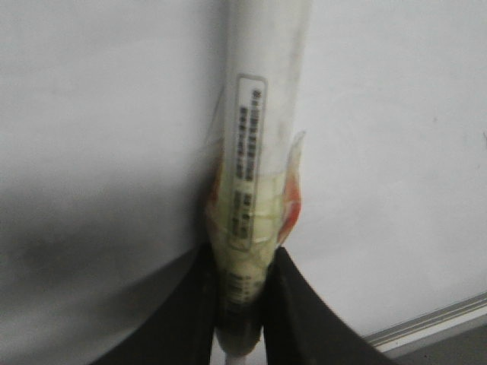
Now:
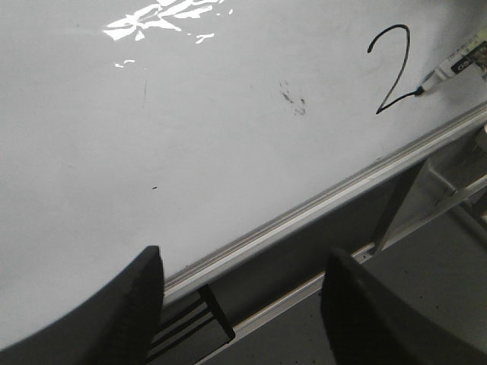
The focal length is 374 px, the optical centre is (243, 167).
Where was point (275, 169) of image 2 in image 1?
[424, 256]
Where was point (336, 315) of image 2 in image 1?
on the gripper
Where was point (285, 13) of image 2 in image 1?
out of view
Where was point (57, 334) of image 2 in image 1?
on the gripper
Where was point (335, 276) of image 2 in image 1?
on the gripper
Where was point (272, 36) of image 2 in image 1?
out of view
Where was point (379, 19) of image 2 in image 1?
out of view
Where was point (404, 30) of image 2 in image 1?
out of view
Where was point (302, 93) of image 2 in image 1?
out of view
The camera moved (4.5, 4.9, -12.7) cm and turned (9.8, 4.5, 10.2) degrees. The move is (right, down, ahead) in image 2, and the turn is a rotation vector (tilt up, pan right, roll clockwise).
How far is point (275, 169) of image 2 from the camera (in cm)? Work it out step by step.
Same point in image 1: (424, 256)
Lens distortion: small
Without the rotation = (424, 256) rotated by (-9.8, -4.5, -10.2) degrees = (415, 290)
Disparity in x = 415 - 275 = 140 px
Pixels from centre = 415 - 243 = 172 px
Depth = (focal length * move right - pixels from centre * move ahead) / disparity = (374 * 4.5 - 172 * (-12.7)) / 140 = (1683 - (-2184.4)) / 140 = 3867.4 / 140 = 27.6 cm
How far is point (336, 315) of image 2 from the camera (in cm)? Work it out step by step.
Same point in image 1: it moves with the camera, so can't triangulate
Estimated depth: about 10.1 cm
